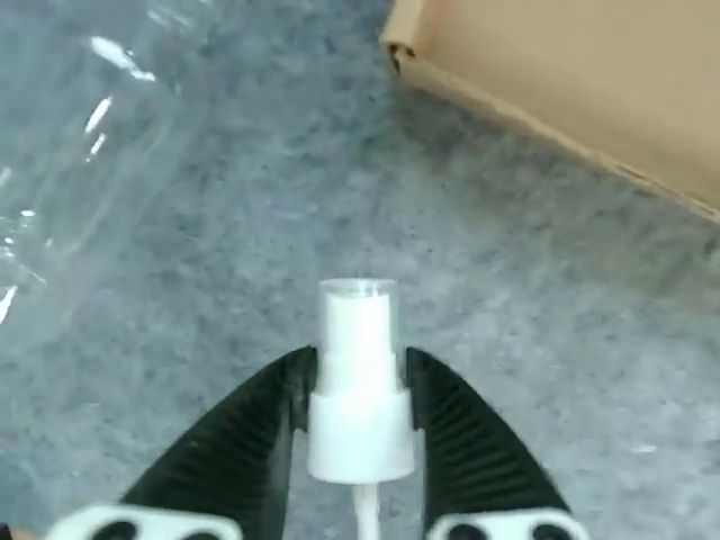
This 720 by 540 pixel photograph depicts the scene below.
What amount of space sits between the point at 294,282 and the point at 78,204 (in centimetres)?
7.2

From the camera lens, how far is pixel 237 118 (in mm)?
151

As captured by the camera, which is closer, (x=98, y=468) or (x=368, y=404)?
(x=368, y=404)

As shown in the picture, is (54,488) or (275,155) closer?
(275,155)

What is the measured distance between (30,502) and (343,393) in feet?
0.512

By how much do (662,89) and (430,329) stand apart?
0.308 ft

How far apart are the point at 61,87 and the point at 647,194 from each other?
0.576ft

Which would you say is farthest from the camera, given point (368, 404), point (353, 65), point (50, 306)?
point (50, 306)

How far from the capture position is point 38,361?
6.90 inches

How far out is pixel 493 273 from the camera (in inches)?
6.13

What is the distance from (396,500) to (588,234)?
0.359 feet

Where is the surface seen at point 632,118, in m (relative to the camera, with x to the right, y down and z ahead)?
(0.072, -0.042, 0.141)

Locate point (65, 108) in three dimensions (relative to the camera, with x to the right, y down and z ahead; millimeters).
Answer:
(-93, -49, 154)

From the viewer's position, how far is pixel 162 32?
0.480ft

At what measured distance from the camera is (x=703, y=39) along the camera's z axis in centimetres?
13.5

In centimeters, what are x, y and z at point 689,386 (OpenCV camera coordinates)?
(9.9, 3.6, 15.9)

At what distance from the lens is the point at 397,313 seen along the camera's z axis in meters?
0.161

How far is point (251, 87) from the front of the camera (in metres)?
0.148

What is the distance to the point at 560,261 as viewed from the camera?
0.153 m

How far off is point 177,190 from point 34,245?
0.053 m

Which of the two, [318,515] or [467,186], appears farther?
[318,515]

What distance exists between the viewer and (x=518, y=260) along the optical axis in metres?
0.154

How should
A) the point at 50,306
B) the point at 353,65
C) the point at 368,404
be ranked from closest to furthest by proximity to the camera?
the point at 368,404 < the point at 353,65 < the point at 50,306
